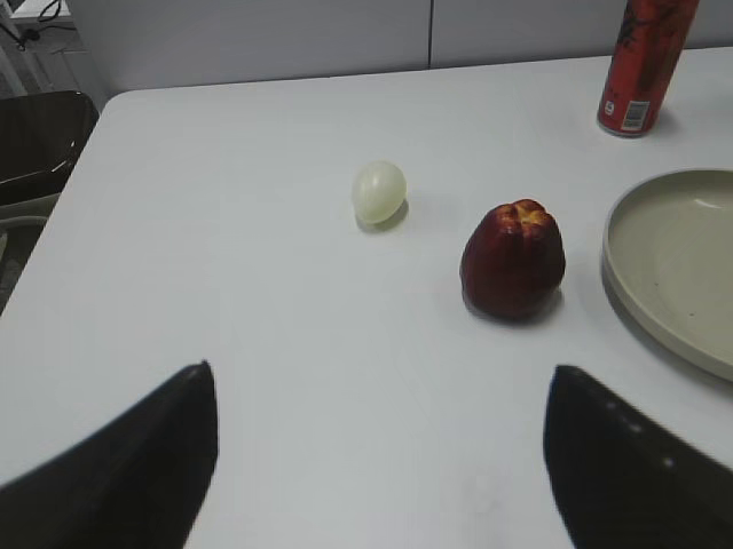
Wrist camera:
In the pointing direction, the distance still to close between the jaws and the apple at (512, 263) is 26cm.
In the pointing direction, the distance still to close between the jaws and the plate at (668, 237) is 35cm.
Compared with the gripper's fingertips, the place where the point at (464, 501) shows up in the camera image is lower.
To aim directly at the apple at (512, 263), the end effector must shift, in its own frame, down.
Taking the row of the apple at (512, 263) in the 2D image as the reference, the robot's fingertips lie below it.
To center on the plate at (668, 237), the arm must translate right.
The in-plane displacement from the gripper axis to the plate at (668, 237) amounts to 25cm right and 8cm down.
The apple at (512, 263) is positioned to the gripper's right.
